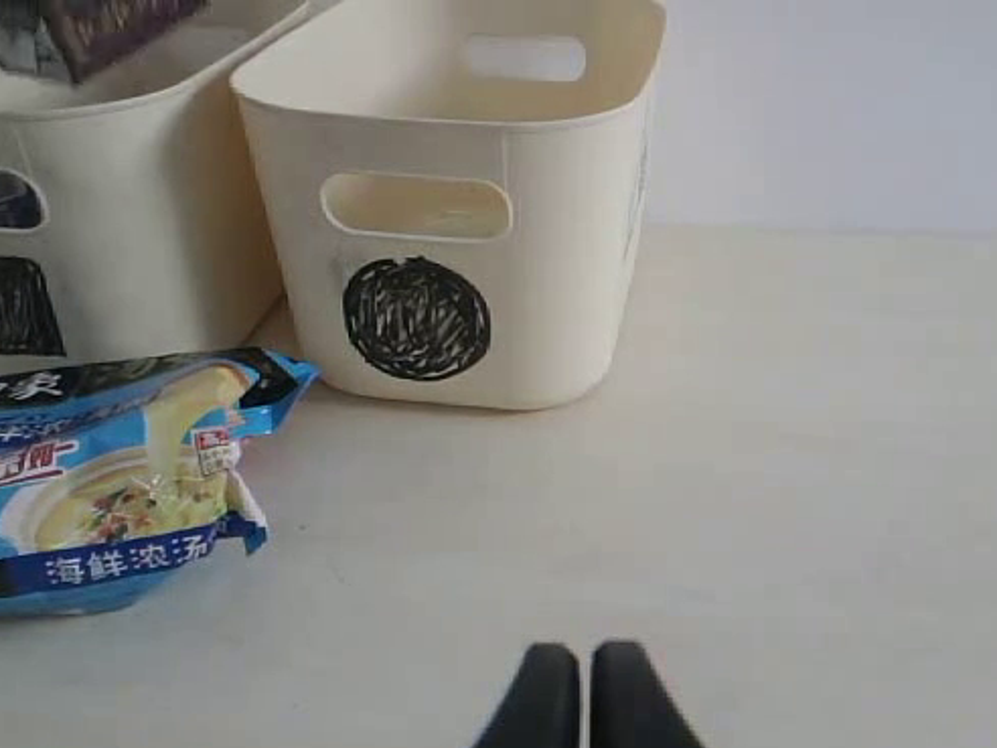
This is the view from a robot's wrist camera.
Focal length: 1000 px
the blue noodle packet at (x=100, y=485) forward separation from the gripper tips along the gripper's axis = 22 cm
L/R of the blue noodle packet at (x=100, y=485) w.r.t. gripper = Left
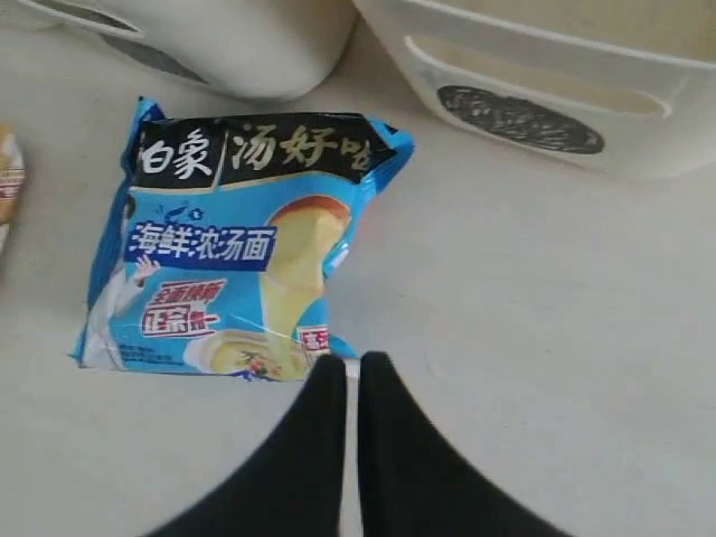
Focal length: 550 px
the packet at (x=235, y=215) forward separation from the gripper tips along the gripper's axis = 15 cm
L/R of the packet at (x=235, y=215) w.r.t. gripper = Left
